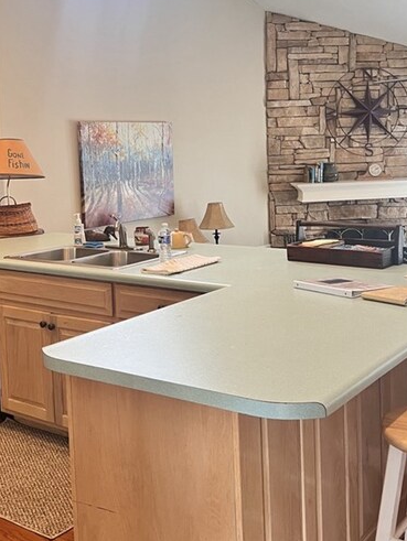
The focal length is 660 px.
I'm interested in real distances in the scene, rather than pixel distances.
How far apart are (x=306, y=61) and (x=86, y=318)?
4898 millimetres

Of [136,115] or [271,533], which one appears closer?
[271,533]

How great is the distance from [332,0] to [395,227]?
4233 mm

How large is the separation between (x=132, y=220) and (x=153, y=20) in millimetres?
1754

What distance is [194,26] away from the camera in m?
6.00

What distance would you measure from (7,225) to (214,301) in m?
2.23

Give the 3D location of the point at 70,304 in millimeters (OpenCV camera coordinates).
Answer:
(-613, 152, 3089)

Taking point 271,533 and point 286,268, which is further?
point 286,268

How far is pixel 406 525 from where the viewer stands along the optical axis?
6.08ft

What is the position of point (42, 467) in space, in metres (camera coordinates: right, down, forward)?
(-0.72, 0.87, 3.06)

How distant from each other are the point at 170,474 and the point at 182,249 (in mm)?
1918

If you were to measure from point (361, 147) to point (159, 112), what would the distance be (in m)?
2.60

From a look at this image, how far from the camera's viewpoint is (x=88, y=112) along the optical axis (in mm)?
5061

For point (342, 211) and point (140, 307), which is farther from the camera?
point (342, 211)

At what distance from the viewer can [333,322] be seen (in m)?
1.96

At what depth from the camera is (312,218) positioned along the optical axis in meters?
7.26

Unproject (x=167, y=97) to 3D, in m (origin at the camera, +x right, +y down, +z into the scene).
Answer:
(-0.32, -1.53, 5.75)

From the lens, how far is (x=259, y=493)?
5.26ft

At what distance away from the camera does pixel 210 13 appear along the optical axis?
6149 millimetres

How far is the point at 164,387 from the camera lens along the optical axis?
1.52m

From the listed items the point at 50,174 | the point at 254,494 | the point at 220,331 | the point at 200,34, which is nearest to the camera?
the point at 254,494

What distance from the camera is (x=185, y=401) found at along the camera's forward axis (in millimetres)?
1590

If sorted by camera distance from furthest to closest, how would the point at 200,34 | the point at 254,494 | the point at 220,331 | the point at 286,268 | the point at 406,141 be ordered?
1. the point at 406,141
2. the point at 200,34
3. the point at 286,268
4. the point at 220,331
5. the point at 254,494
